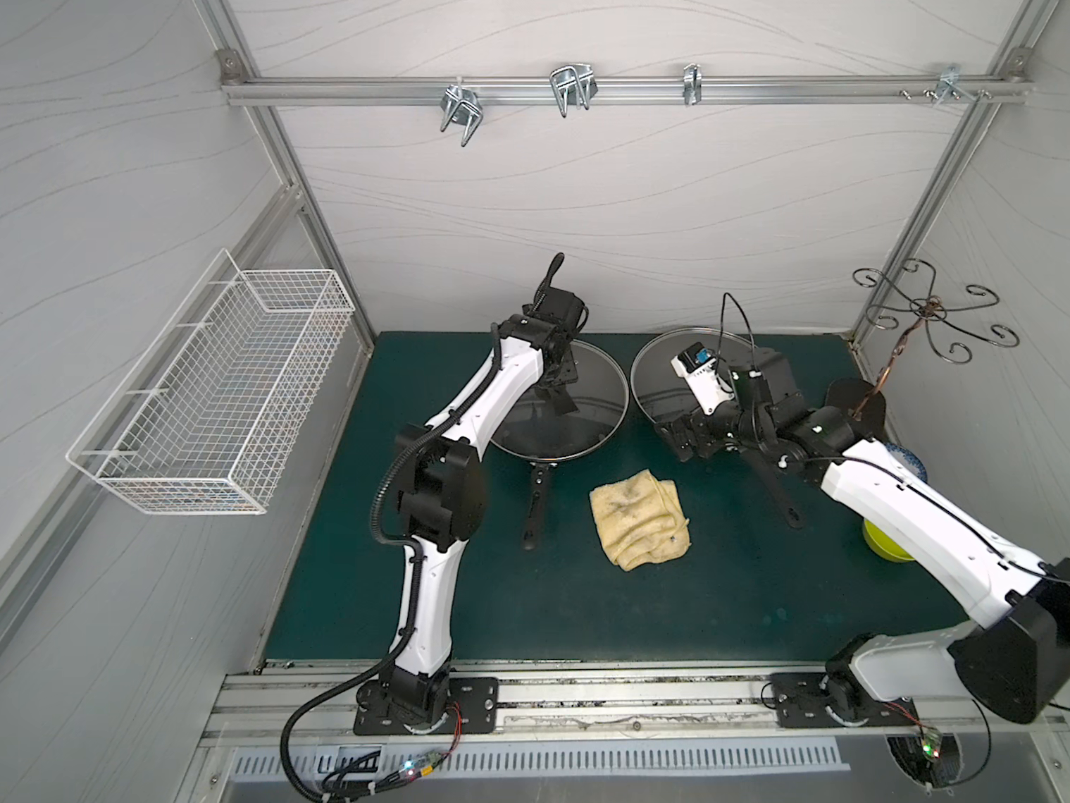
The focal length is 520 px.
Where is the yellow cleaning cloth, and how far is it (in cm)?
(640, 519), 92.4 cm
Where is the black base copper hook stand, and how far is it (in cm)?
(921, 305), 84.4 cm
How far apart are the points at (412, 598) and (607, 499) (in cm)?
41.8
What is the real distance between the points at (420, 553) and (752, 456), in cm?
59.8
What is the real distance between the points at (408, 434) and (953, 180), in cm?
103.4
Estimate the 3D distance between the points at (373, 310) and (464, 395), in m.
0.728
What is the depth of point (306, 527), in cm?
91.9
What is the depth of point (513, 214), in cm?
101.4
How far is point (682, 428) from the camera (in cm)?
70.2
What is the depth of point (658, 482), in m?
0.974
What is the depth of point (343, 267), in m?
1.093
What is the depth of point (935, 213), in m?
0.995
